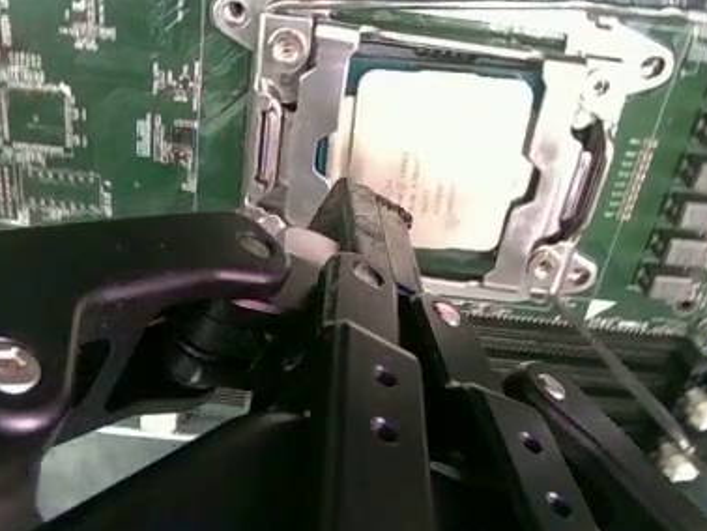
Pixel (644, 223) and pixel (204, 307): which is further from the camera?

Out of pixel (644, 223) and pixel (204, 307), the one further from the camera is pixel (644, 223).

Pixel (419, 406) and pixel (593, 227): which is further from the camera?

Out of pixel (419, 406) and pixel (593, 227), the one further from the camera is pixel (593, 227).

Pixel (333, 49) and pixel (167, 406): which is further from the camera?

Out of pixel (333, 49) and pixel (167, 406), the one further from the camera is pixel (333, 49).

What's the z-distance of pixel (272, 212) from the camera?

Along the camera's viewing axis, pixel (272, 212) is 182mm out.

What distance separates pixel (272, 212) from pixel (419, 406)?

distance from pixel (272, 212) to pixel (419, 406) is roughly 98mm

